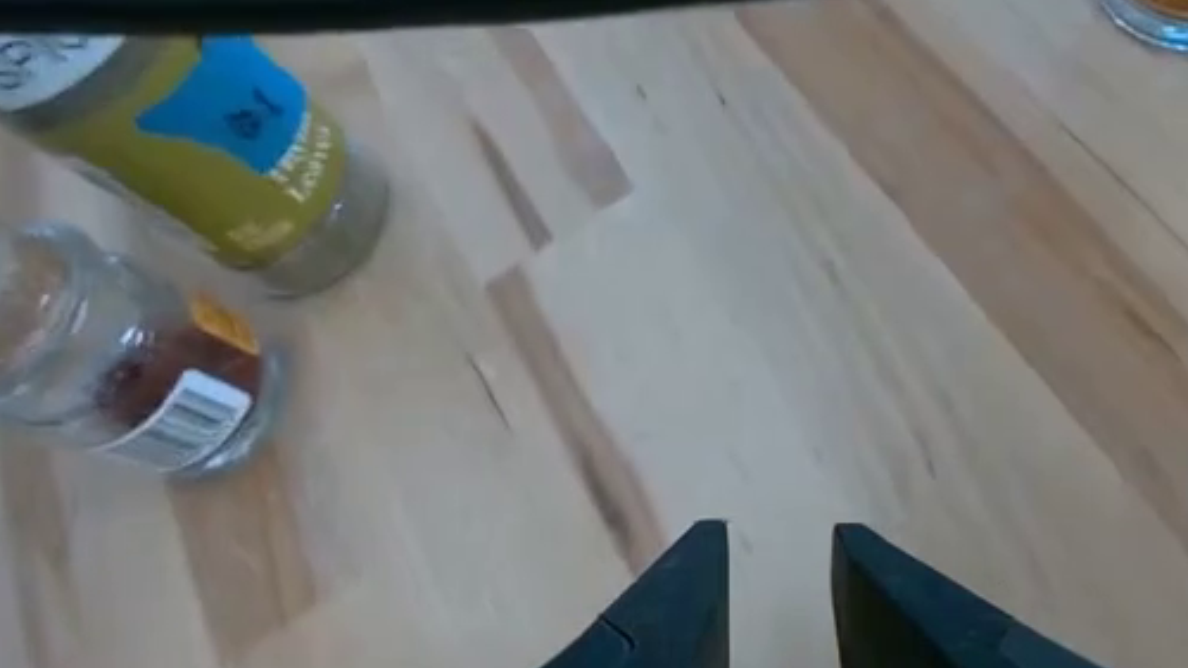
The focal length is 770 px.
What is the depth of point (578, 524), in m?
0.159
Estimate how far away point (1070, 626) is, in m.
0.134
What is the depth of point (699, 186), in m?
0.179
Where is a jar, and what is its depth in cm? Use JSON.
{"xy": [108, 360], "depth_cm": 14.6}
